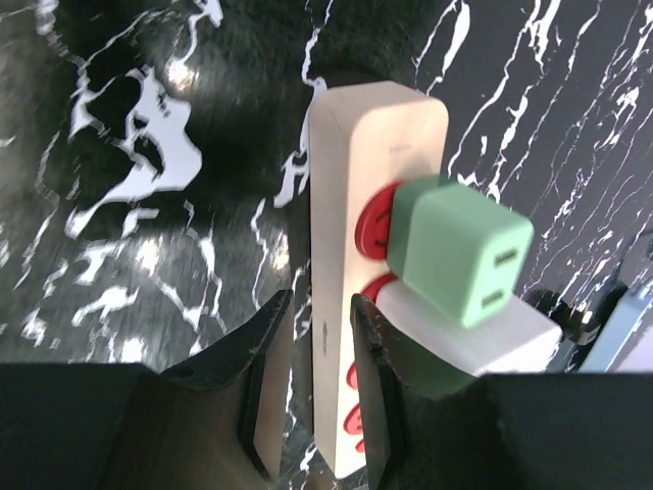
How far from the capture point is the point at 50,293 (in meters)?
0.137

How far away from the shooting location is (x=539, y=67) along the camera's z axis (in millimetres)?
207

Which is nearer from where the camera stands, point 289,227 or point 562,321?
point 289,227

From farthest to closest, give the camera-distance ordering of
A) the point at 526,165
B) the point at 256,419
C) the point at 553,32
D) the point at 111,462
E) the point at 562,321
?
1. the point at 562,321
2. the point at 526,165
3. the point at 553,32
4. the point at 256,419
5. the point at 111,462

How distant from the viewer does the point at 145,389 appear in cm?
3.4

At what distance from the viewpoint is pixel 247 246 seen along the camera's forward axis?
170mm

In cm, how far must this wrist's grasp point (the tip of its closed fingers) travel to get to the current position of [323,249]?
3.2

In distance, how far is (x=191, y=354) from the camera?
7.26 inches

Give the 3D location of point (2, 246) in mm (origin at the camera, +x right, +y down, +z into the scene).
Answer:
(-101, -1, 122)

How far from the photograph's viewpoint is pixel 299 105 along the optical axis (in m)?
0.149

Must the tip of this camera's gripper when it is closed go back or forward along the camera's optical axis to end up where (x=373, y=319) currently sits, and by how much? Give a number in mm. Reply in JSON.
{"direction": "back", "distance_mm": 37}

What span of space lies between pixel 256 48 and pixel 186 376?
4.25 inches

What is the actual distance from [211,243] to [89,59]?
0.243 feet

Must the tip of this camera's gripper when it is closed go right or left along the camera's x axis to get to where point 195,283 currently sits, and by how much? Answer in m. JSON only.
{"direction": "left", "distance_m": 0.053}

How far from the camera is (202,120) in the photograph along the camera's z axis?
0.439 ft

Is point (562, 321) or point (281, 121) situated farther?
point (562, 321)

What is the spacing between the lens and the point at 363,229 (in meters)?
0.153

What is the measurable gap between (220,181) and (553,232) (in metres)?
0.275

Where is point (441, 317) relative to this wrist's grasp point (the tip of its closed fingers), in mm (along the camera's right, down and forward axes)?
(47, 9, 10)

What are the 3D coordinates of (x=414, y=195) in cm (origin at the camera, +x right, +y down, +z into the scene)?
(3.1, -1.9, 14.4)

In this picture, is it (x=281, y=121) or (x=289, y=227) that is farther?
(x=289, y=227)

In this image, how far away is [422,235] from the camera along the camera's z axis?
143mm

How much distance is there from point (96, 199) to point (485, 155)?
7.53 inches

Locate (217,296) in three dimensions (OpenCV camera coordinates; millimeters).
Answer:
(-48, 21, 175)

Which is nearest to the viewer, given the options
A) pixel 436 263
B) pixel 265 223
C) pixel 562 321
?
pixel 436 263

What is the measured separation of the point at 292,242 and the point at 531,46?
0.154m

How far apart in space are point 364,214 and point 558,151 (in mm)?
181
